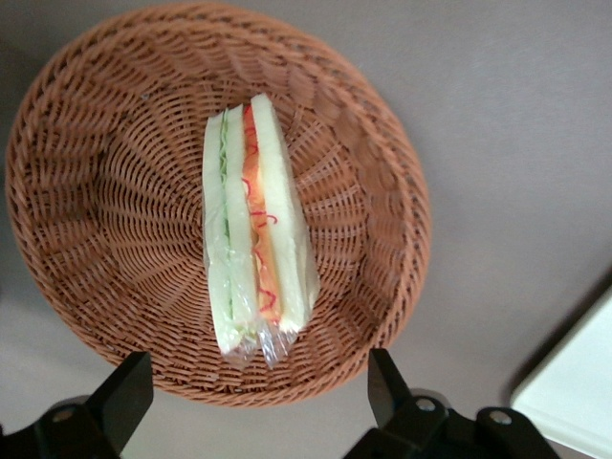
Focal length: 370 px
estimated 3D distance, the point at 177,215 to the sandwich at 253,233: 5 inches
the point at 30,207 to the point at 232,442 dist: 12 inches
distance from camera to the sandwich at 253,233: 8 inches
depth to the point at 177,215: 11 inches
